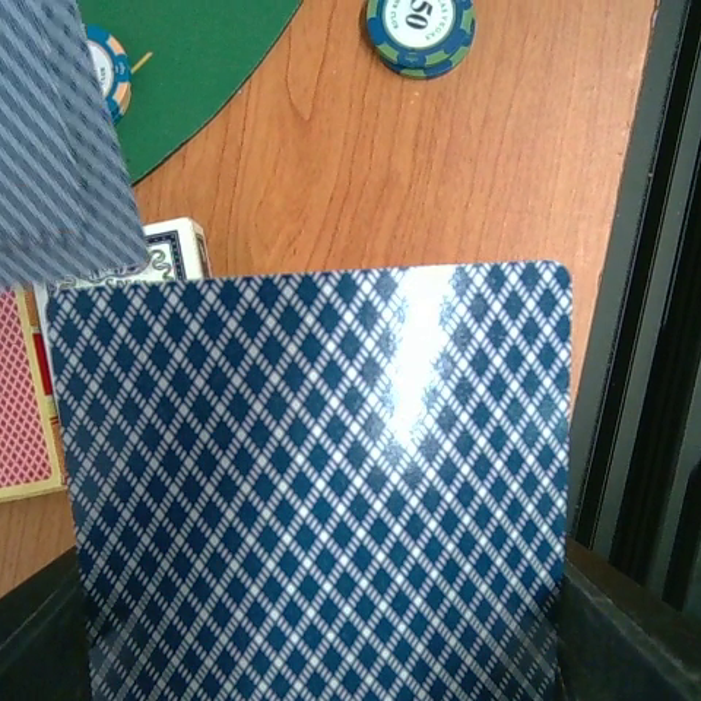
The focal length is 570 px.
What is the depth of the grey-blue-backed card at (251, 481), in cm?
7.1
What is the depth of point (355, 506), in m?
0.068
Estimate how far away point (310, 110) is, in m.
0.226
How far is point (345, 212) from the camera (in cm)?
22.6
